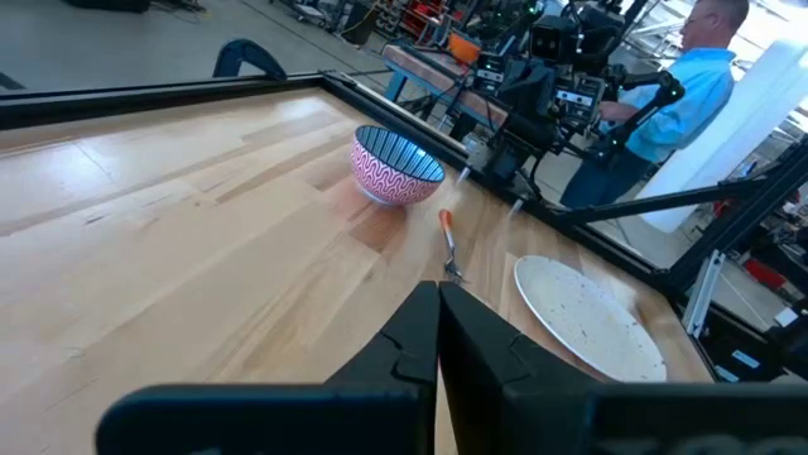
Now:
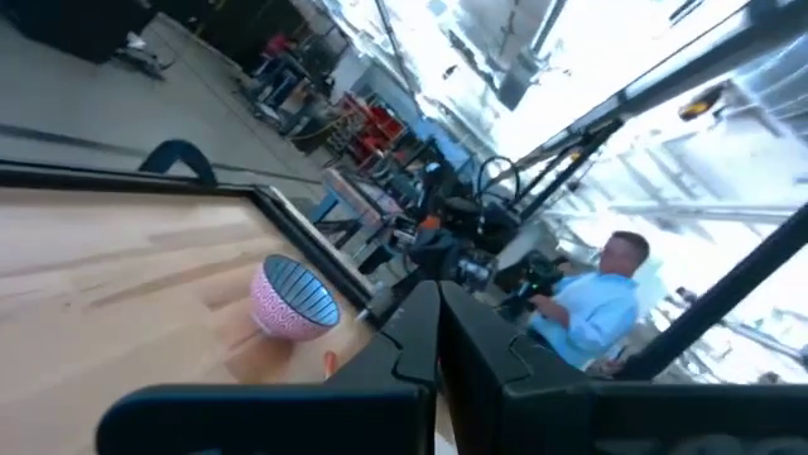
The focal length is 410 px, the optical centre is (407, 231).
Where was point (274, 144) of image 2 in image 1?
[327, 44]
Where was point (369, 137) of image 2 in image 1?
[418, 5]
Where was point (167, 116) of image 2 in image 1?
[220, 47]
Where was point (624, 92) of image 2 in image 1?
out of view
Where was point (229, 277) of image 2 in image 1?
[327, 160]
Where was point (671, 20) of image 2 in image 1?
out of view
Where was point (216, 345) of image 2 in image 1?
[336, 219]
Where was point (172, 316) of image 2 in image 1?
[289, 200]
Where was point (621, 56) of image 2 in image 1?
out of view
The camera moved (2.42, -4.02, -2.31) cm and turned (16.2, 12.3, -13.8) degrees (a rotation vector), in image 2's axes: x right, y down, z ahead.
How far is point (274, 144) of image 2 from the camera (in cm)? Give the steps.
Match in image 1: (327, 44)
Lens distortion: small
Corrected for the turn = (327, 44) rotated by (-16.2, -12.3, 13.8) degrees = (275, 141)
Disparity in y = 141 - 144 = -3 px, too small to triangulate
Depth: about 452.8 cm
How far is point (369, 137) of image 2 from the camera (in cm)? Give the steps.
Match in image 1: (418, 5)
Lens distortion: small
Corrected for the turn = (418, 5) rotated by (-16.2, -12.3, 13.8) degrees = (369, 136)
Disparity in y = 136 - 137 = -1 px, too small to triangulate
Depth: about 478.4 cm
